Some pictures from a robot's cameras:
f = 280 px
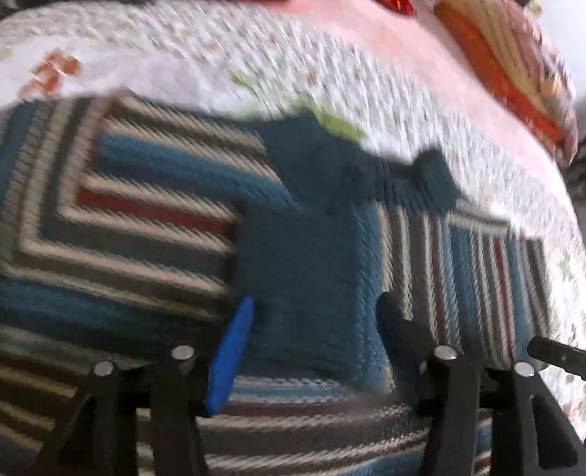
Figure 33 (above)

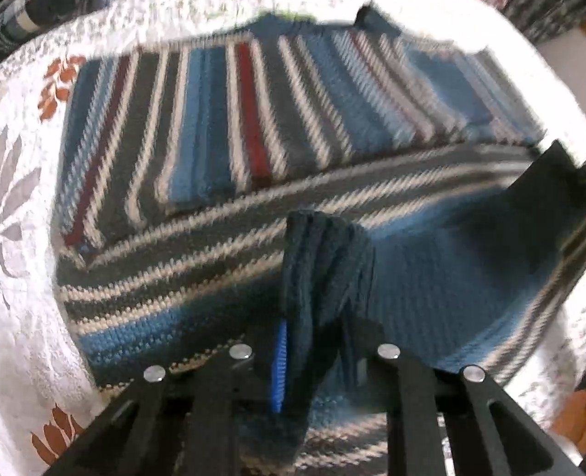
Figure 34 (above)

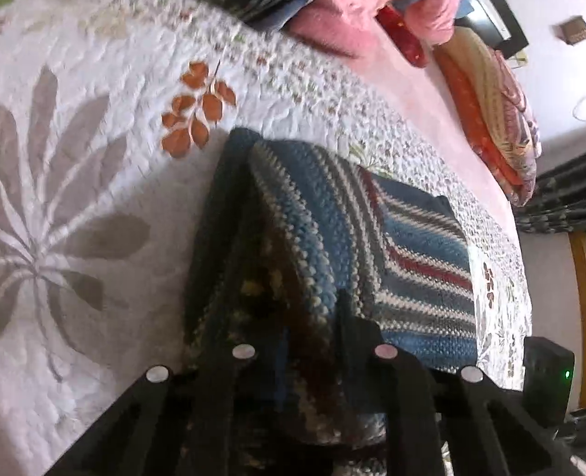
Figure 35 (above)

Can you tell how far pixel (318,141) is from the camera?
27 cm, roughly.
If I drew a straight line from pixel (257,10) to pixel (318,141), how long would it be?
Roughly 17 cm.
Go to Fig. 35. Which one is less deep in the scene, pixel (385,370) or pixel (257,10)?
Pixel (385,370), by the look of it.
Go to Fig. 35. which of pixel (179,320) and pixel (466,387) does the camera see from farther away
Pixel (179,320) is the more distant one.
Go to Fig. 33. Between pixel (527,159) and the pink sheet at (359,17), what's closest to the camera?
the pink sheet at (359,17)
